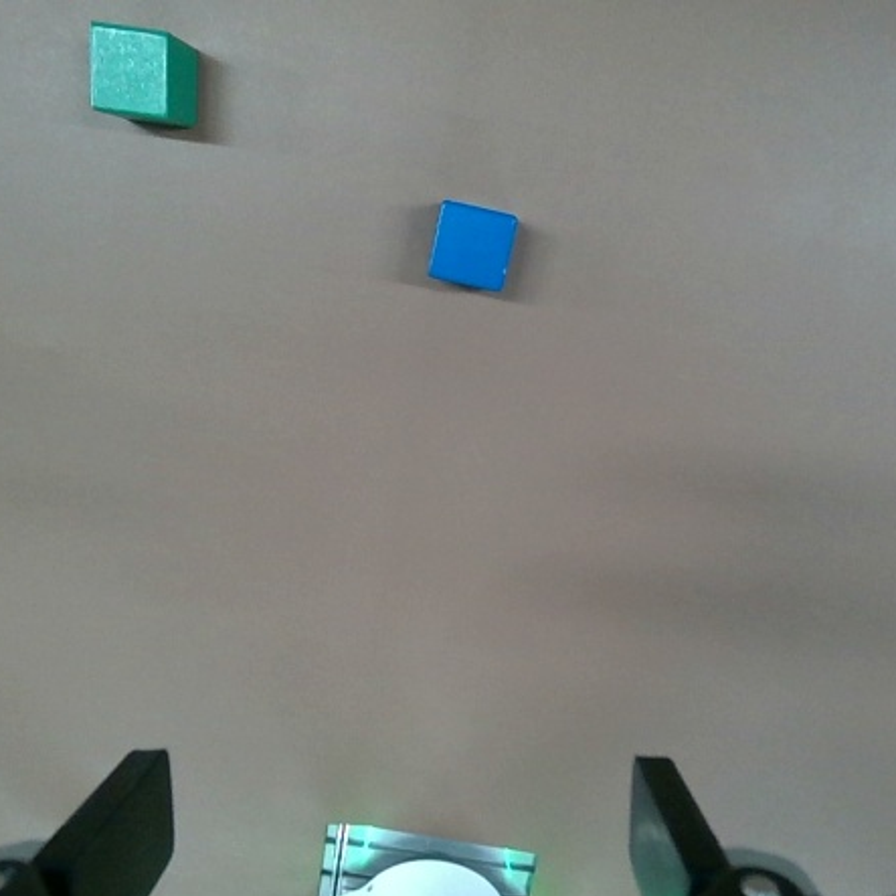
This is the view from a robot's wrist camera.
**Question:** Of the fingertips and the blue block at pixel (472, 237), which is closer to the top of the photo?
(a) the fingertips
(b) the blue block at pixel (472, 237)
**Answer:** (b) the blue block at pixel (472, 237)

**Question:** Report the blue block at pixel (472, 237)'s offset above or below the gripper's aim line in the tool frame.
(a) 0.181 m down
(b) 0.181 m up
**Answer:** (b) 0.181 m up

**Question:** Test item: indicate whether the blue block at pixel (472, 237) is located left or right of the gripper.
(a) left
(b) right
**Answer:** (b) right

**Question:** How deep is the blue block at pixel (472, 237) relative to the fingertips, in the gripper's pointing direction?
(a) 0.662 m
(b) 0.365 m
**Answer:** (b) 0.365 m

